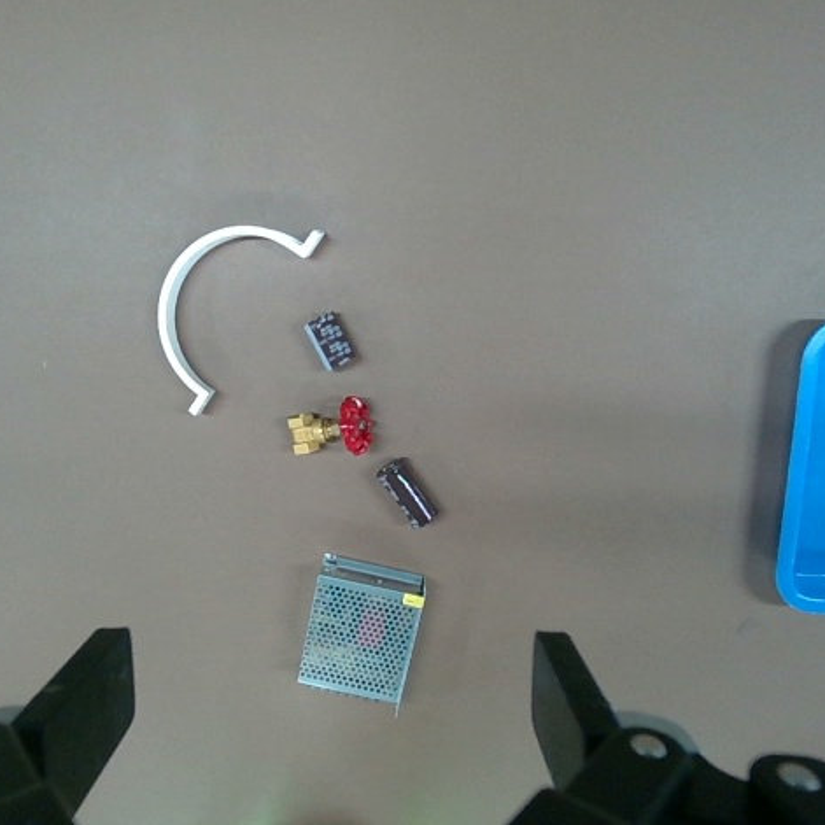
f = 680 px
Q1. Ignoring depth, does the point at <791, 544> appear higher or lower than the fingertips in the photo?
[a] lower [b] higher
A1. [b]

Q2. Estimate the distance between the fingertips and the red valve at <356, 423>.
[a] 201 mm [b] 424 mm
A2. [b]

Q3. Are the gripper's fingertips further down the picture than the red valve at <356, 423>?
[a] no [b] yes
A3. [b]

